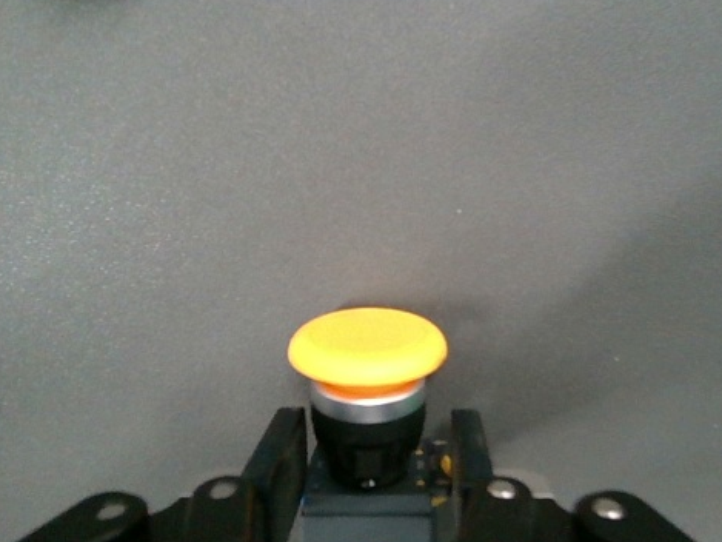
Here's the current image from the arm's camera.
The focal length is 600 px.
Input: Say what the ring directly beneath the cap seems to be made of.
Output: It seems to be made of silvery metal.
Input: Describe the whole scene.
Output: A push button with a rounded yellow cap, a silver collar and a black base sits between the black fingers of a gripper. Behind it is a plain grey surface with a soft shadow on the right.
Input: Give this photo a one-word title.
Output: Button
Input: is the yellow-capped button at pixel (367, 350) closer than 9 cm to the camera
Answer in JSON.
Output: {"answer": false}
